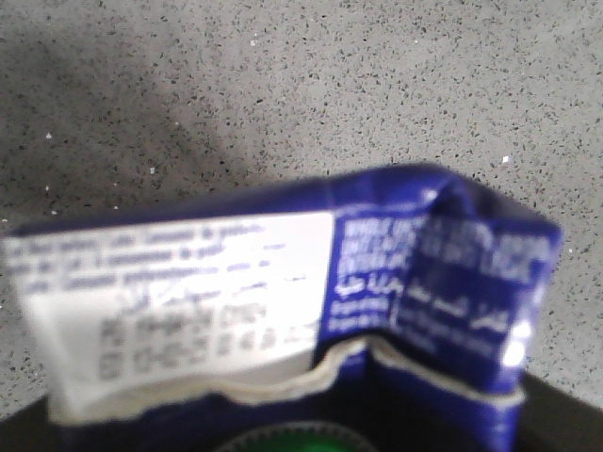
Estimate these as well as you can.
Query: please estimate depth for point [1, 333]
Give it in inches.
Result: 9.9 inches
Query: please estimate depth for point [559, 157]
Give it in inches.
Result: 11.1 inches
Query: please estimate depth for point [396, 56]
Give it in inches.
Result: 11.2 inches
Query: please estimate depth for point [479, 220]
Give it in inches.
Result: 2.6 inches
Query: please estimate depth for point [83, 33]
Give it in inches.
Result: 10.9 inches
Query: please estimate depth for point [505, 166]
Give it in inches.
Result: 11.0 inches
